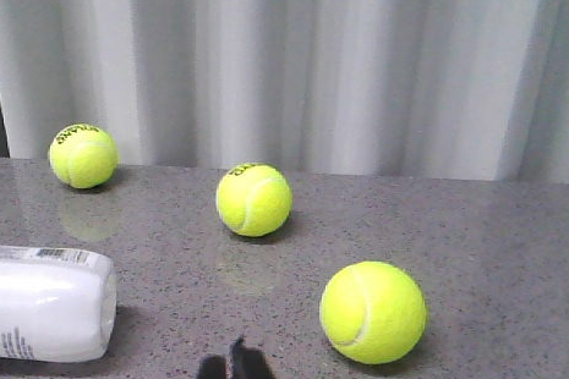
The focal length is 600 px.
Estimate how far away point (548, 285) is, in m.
0.47
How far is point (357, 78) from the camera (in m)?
0.62
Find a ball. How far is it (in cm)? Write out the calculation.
Pixel: (371, 307)
Endpoints: (319, 312), (426, 312)
Span in the image = 426 - 319 = 107 px
Real span ≈ 6.6 cm
Depth = focal length × real span / span in the image = 600 × 6.6 / 107 = 37.0 cm
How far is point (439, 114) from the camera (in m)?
0.65
